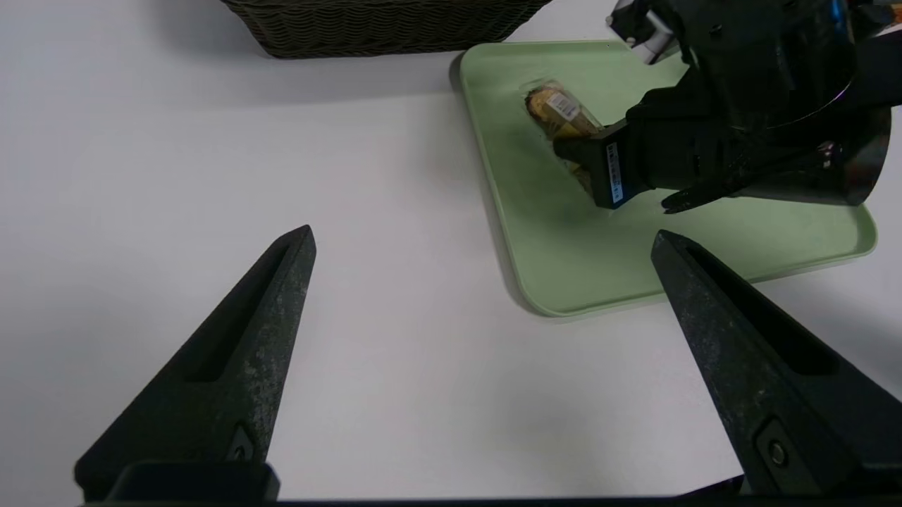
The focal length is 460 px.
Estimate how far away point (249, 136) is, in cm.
36.7
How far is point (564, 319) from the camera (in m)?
0.360
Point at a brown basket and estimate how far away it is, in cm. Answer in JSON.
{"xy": [301, 29], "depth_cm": 35.5}
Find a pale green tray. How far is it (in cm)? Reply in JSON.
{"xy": [578, 245], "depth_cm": 38.3}
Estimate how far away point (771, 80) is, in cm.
20.5
